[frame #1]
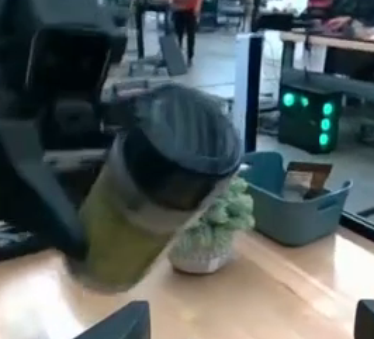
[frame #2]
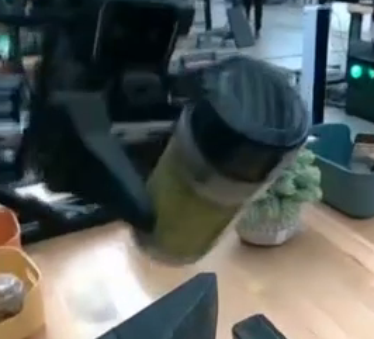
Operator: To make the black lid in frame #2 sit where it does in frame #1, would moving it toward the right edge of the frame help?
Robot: no
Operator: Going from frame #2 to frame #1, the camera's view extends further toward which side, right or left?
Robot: right
